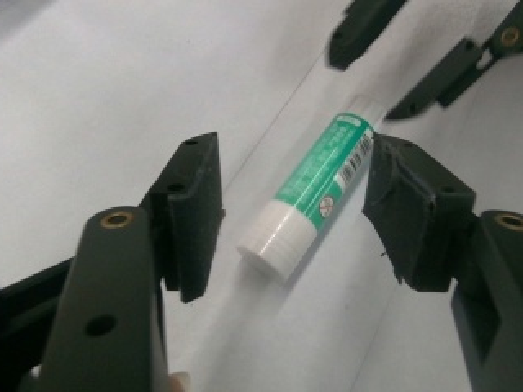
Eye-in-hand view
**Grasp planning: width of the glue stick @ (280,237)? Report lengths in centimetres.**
2.4 centimetres

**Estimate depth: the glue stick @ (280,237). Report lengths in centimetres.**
14.5 centimetres

